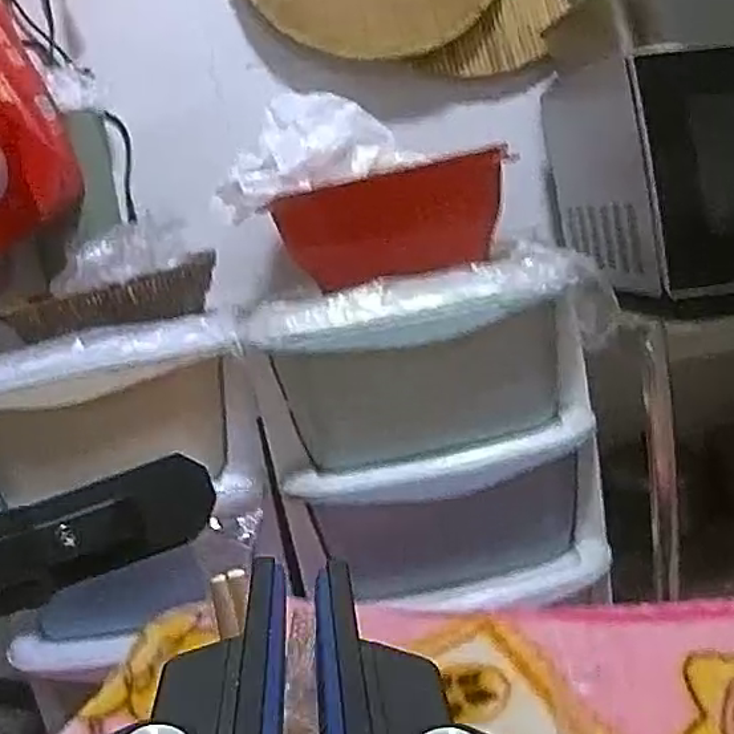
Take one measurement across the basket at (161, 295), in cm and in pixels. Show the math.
Physical size ≈ 23.0 cm
Opposite edges: (15, 332), (211, 279)
Size in the image = sqrt((211 - 15)^2 + (332 - 279)^2) = 203 px
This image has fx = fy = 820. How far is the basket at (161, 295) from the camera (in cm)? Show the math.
Depth = focal length * physical size / size in the image = 820 * 23.0 / 203 = 92.9 cm
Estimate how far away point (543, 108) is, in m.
1.066
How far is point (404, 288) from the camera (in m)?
0.790
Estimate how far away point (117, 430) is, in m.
0.860
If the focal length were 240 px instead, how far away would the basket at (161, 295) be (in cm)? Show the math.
Depth = focal length * physical size / size in the image = 240 * 23.0 / 203 = 27.2 cm
